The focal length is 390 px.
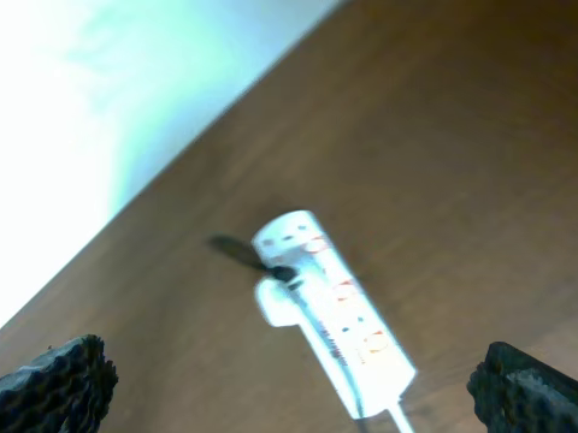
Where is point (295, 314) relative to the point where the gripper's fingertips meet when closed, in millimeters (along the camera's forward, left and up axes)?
(271, -5, -57)

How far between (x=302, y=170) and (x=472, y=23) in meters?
0.233

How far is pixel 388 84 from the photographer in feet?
1.389

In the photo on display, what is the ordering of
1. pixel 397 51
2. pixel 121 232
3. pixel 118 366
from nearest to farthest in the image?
pixel 397 51 → pixel 118 366 → pixel 121 232

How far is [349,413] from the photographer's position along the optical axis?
36.0cm

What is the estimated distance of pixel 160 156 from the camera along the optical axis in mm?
533

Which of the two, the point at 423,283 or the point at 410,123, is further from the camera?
the point at 410,123

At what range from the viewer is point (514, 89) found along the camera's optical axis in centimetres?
36.2

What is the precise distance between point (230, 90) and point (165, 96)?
0.277ft

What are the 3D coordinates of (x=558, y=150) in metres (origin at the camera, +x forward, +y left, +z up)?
(0.333, -0.235, 0.057)

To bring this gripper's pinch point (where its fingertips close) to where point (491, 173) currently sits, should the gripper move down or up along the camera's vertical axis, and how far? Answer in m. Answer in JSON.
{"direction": "up", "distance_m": 0.074}

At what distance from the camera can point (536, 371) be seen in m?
0.074

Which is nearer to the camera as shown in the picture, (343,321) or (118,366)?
(343,321)

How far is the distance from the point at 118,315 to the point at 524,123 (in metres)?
0.521

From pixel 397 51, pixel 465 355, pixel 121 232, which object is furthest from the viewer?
pixel 121 232

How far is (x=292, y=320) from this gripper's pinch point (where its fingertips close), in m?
0.284

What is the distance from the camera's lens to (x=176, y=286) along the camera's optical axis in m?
0.489

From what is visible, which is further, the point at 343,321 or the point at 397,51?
the point at 397,51

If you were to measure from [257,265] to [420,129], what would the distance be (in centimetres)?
22.8

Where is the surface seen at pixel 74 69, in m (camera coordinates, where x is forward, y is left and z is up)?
(0.388, 0.213, 0.146)

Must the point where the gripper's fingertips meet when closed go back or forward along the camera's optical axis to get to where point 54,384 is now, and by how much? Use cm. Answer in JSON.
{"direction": "back", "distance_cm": 1.9}

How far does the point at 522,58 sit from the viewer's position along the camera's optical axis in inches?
14.40

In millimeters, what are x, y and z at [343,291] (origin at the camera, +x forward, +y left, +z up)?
(365, -52, -70)

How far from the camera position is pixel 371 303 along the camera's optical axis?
37.5 cm

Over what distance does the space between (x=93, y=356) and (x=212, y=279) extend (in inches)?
15.07

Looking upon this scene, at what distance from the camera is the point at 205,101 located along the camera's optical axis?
500 millimetres

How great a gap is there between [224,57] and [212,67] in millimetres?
19
